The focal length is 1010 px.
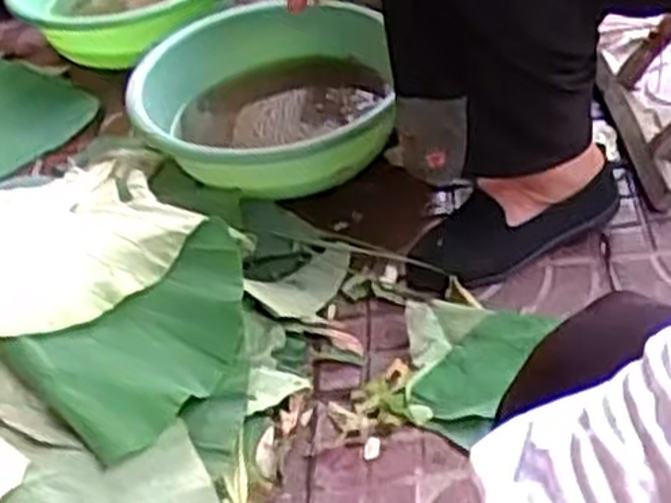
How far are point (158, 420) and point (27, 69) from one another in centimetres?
83.4

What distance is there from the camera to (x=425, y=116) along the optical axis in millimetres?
905

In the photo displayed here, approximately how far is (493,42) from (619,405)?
0.544 metres

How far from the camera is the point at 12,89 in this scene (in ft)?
4.981

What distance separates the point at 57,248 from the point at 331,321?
0.911 feet

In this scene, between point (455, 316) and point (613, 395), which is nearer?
point (613, 395)

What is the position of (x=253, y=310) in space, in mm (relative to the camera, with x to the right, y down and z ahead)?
(-82, 60, 1034)

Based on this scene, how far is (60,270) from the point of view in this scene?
3.291ft

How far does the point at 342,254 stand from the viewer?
1099mm

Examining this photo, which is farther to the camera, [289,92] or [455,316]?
[289,92]

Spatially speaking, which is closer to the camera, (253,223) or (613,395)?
(613,395)

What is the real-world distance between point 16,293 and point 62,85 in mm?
621

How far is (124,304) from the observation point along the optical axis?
997mm

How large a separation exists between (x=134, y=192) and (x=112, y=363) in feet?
0.859

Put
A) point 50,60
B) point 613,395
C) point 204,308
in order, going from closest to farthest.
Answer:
1. point 613,395
2. point 204,308
3. point 50,60

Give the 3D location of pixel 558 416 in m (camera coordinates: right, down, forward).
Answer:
(0.070, 0.052, 0.314)

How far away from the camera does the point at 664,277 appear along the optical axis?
1010 mm

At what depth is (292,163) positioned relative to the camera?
44.59 inches

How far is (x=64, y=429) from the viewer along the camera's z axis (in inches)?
35.77

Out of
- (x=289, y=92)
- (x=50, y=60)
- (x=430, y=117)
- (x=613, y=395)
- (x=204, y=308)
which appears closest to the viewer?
(x=613, y=395)

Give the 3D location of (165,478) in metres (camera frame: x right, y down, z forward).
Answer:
(-0.145, 0.196, 0.888)

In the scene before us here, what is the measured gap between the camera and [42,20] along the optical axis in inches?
58.70

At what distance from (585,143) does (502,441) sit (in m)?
0.682
